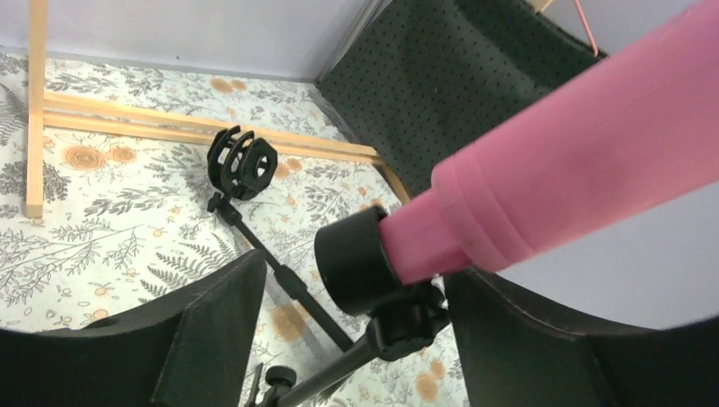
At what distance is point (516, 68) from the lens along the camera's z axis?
23.11 inches

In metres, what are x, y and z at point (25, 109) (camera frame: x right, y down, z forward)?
(-0.398, -0.115, 0.426)

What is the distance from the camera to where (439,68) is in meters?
0.659

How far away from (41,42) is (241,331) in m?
0.413

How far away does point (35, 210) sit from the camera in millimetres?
357

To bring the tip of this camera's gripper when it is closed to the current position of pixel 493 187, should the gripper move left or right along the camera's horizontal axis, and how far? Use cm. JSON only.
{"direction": "right", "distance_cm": 3.1}

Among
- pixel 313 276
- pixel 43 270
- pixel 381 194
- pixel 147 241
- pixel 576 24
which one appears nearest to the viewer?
pixel 43 270

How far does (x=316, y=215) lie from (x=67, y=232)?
12.67 inches

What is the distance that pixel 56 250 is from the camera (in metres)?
0.357

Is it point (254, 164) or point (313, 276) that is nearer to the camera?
point (254, 164)

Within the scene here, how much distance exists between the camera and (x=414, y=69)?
2.291ft

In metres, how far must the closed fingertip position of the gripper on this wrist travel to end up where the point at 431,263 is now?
0.060

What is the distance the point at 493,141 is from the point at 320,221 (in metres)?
0.523

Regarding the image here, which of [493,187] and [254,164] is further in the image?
[254,164]

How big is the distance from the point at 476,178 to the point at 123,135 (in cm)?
53.4

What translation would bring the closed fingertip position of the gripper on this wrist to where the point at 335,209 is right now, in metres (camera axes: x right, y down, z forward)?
(-0.043, -0.014, 0.484)

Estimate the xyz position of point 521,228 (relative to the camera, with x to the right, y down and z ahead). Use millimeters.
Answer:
(36, 5, 81)

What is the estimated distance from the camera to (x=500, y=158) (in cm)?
8.0

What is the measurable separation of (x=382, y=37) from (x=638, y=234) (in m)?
0.566

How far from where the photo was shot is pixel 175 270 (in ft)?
1.352

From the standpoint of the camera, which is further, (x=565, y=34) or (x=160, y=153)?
(x=565, y=34)

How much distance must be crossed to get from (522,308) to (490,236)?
0.019m

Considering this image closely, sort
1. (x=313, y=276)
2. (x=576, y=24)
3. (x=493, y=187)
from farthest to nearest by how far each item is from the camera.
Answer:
(x=576, y=24), (x=313, y=276), (x=493, y=187)

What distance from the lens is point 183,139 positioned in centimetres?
52.7

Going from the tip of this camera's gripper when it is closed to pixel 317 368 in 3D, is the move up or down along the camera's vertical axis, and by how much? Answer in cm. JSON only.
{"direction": "down", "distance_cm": 17.5}

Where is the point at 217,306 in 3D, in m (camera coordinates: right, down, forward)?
(-0.038, 0.027, 0.097)

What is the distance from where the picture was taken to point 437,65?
662mm
